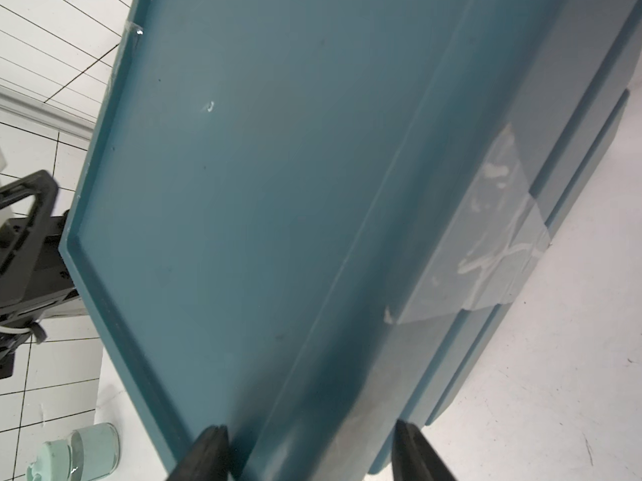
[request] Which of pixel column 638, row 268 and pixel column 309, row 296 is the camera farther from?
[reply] pixel column 638, row 268
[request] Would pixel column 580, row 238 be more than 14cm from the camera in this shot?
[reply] yes
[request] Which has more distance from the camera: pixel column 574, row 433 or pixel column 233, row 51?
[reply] pixel column 574, row 433
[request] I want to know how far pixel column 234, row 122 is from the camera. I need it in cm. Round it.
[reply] 11cm
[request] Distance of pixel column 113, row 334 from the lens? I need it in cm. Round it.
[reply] 14cm
